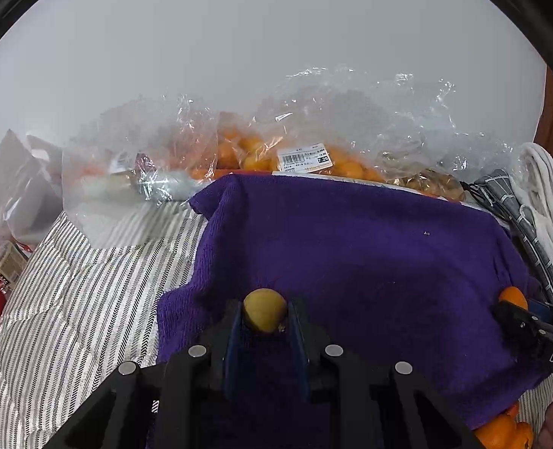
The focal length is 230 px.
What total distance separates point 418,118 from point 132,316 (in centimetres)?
38.0

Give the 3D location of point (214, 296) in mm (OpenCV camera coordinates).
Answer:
(-32, 37, 113)

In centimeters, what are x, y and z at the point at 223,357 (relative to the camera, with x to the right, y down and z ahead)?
(-1.9, 4.7, 7.1)

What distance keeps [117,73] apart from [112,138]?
0.482ft

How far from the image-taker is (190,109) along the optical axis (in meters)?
0.234

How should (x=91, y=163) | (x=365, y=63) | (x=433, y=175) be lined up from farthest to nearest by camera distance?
(x=433, y=175)
(x=365, y=63)
(x=91, y=163)

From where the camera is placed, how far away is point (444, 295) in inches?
5.94

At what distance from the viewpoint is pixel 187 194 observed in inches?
8.31

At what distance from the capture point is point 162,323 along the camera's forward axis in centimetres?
9.4

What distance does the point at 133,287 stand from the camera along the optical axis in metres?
0.146

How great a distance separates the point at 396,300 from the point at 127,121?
31.8cm

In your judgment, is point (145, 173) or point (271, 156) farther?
point (271, 156)

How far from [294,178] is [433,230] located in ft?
0.531

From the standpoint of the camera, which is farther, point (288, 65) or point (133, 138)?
point (288, 65)

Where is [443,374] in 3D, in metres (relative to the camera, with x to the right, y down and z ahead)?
(0.116, 0.096, 0.101)

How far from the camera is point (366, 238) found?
0.195 m

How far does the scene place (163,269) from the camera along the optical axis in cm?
16.2

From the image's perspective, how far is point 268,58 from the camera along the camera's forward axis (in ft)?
0.827

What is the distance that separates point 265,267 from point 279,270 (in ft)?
0.035

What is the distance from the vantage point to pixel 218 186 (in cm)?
18.6

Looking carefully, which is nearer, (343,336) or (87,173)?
(343,336)

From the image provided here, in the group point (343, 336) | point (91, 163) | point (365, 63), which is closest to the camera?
point (343, 336)

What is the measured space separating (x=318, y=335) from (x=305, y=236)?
0.110 m
